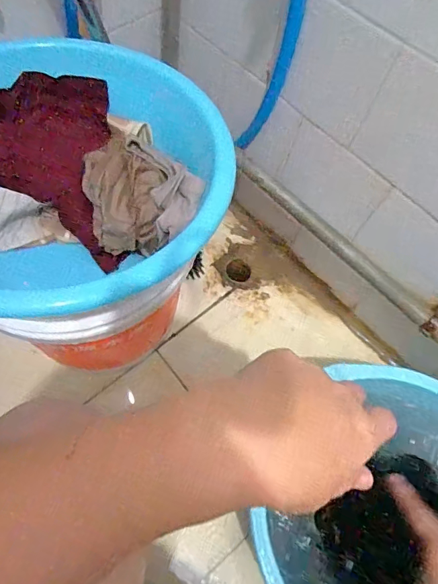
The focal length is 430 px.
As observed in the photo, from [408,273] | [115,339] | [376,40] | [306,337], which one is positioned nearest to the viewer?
[376,40]

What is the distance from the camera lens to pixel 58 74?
466mm

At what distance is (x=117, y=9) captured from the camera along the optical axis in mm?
569

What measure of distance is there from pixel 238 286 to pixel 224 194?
0.433 m

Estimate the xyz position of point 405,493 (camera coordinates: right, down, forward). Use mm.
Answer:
(170, 186, 438)

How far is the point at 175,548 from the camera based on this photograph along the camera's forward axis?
63.5 cm

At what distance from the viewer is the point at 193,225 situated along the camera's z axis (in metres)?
0.355

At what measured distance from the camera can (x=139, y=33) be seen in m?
0.612

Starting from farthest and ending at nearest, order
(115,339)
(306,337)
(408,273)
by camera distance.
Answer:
(306,337) > (408,273) > (115,339)

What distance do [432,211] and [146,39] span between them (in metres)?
0.475

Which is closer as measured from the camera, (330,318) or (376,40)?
(376,40)

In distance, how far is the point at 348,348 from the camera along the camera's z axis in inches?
30.47

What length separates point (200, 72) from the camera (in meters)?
0.642

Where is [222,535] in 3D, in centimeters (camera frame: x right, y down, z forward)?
(0.0, 34.9, 65.0)

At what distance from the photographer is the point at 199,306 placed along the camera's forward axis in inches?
30.81

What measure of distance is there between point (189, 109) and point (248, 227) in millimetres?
410

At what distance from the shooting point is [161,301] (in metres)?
0.453

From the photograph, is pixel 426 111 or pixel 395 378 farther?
pixel 395 378

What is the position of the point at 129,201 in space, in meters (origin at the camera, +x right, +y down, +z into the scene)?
(-0.088, -0.090, 0.401)

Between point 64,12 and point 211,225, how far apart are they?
1.268ft

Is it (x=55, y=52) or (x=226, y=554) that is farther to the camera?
(x=226, y=554)

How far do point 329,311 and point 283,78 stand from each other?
41.7cm

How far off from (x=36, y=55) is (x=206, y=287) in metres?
0.467
